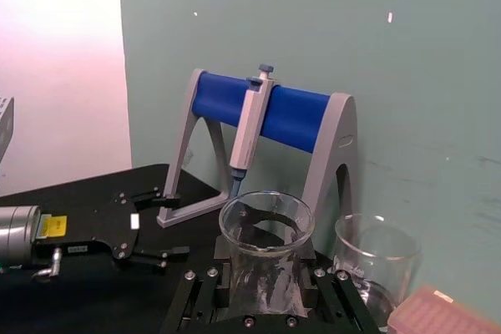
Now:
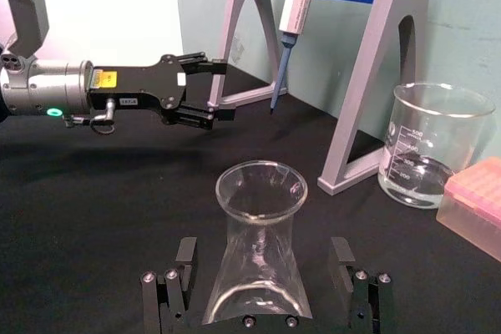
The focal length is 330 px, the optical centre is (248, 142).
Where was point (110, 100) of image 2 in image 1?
[57, 250]
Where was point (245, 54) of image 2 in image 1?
[194, 159]
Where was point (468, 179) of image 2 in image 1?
[406, 313]
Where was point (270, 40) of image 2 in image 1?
[220, 157]
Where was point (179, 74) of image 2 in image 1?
[132, 216]
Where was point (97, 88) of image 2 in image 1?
[44, 238]
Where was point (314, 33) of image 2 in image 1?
[261, 153]
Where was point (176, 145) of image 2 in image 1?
[123, 274]
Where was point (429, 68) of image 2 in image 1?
[363, 197]
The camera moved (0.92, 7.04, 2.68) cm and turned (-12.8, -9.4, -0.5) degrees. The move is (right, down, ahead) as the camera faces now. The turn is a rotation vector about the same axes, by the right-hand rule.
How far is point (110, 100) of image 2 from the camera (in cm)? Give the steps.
Match in image 1: (57, 250)
Lens distortion: small
With the camera's turn undone = (57, 250) rotated by (12.8, 9.4, 0.5) degrees = (129, 167)
Disparity in y = 167 − 100 = 67 px
Pixels from centre = 167 − 142 = 25 px
Depth = (focal length × move down − pixels from centre × move ahead) ÷ disparity = (330 × 7.04 − 25 × 2.68) ÷ 67 = (2323.2 − 67) ÷ 67 = 2256.2 ÷ 67 = 33.7 cm
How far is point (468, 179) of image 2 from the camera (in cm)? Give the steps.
Match in image 1: (406, 313)
Lens distortion: small
With the camera's turn undone = (406, 313) rotated by (12.8, 9.4, 0.5) degrees = (459, 241)
Disparity in y = 241 − 179 = 62 px
Pixels from centre = 241 − 142 = 99 px
Depth = (focal length × move down − pixels from centre × move ahead) ÷ disparity = (330 × 7.04 − 99 × 2.68) ÷ 62 = (2323.2 − 265.32) ÷ 62 = 2057.88 ÷ 62 = 33.2 cm
